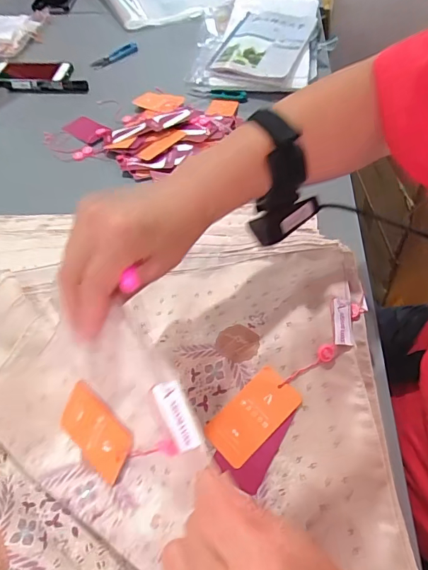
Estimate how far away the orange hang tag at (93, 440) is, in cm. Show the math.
Endpoints: (80, 381), (112, 485)
Real size ≈ 8.6 cm
Size in pixels = √((112 - 80)² + (485 - 381)²) = 109 px
Focal length ≈ 410 px
Distance = focal length · real size / size in pixels = 410 · 8.6 / 109 = 32.3 cm
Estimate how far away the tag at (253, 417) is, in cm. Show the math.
Endpoints: (285, 382), (217, 452)
Real size ≈ 8.4 cm
Size in pixels = √((285 - 217)² + (452 - 382)²) = 98 px
Distance = focal length · real size / size in pixels = 410 · 8.4 / 98 = 35.1 cm
